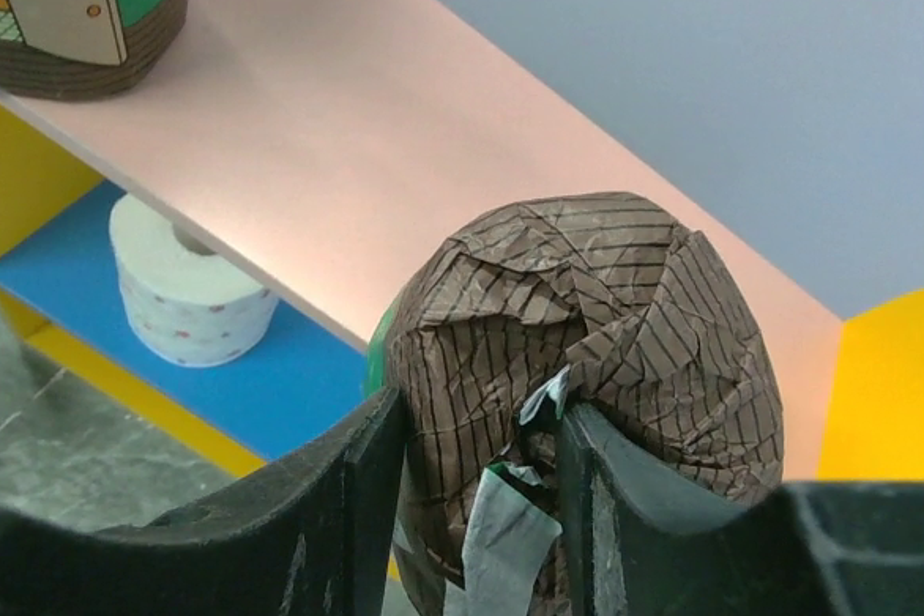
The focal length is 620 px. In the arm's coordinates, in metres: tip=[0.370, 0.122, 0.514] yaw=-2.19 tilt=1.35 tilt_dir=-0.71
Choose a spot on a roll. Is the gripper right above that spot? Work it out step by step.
Roll: pixel (197, 309)
Spot straight below the gripper: (492, 394)
Gap right in the image ≈ -0.093 m
Gap up in the image ≈ 0.125 m
Image right, in the arm's axes = (cos(yaw), sin(yaw)) = (cos(-2.19), sin(-2.19)) = (-0.580, -0.814)
Image up, in the arm's axes = (-sin(yaw), cos(yaw)) = (0.814, -0.580)
Move = gap right × image right + gap up × image up = -0.093 × (-0.580, -0.814) + 0.125 × (0.814, -0.580) = (0.156, 0.003) m
New position = tip + move = (0.370, 0.122) + (0.156, 0.003) = (0.526, 0.125) m
Distance to move = √(0.156² + 0.003²) = 0.156 m
Lined up (within 0.02 m)? 0.156 ≥ 0.02, so no
